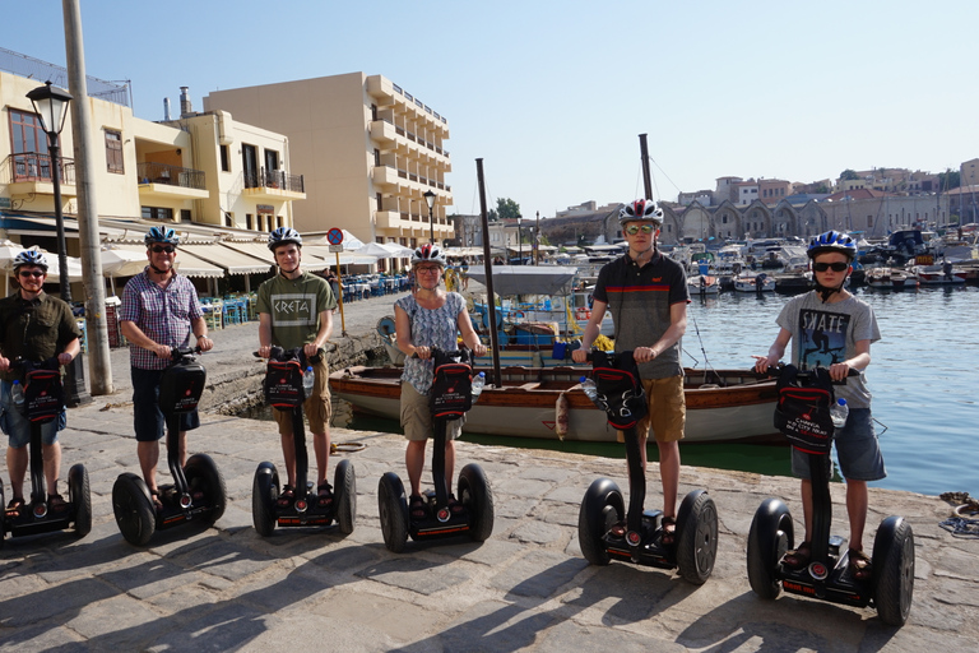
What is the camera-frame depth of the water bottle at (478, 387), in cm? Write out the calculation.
Edges: (478, 373), (477, 401)
Actual size parallel to the image plane ≈ 17.2 cm
Size in the image = √((478 - 477)² + (401 - 373)²) = 28 px
Focal length ≈ 740 px
Distance from the camera = focal length × actual size / size in the image = 740 × 17.2 / 28 = 454.6 cm
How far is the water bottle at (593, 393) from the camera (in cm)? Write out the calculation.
Edges: (584, 377), (599, 409)
Actual size parallel to the image plane ≈ 19.9 cm
Size in the image = √((599 - 584)² + (409 - 377)²) = 35 px
Distance from the camera = focal length × actual size / size in the image = 740 × 19.9 / 35 = 420.7 cm
